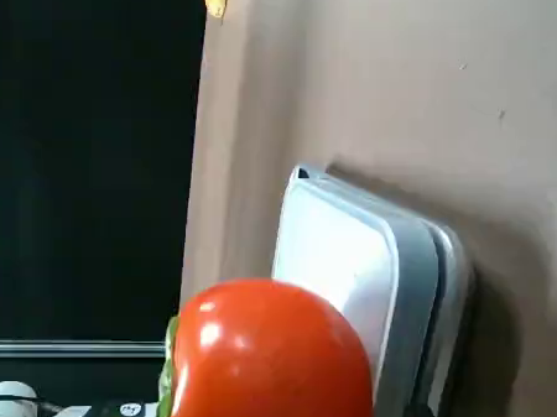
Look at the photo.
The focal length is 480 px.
Of the point at x=446, y=210 and the point at x=1, y=129, the one in front from the camera's view is the point at x=446, y=210.
The distance between the camera and the point at x=261, y=119 comes out to 0.53 meters.
The segment joining the point at x=1, y=129 and the point at x=35, y=130 has a length of 0.08 meters.
The point at x=19, y=267 appears at a camera distance of 1.29 meters.
In this image, the depth of the point at x=400, y=168 is roughly 0.23 meters.
The camera sees the point at x=115, y=45 at a depth of 1.23 meters.
